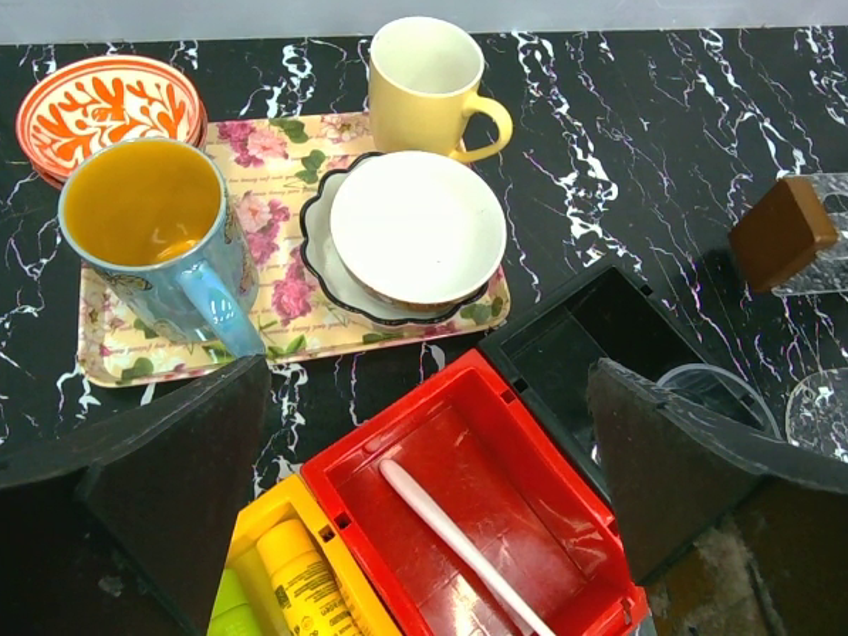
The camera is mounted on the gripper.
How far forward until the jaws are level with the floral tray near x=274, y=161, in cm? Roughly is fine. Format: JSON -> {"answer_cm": 30}
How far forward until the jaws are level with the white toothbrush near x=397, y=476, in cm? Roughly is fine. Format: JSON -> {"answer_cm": 6}
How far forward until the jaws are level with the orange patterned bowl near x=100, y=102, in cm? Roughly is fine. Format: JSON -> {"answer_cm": 29}
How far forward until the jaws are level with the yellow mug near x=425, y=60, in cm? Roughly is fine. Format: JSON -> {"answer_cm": 32}
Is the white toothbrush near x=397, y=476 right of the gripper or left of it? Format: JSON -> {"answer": "left"}
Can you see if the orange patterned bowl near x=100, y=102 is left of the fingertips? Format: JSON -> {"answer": true}
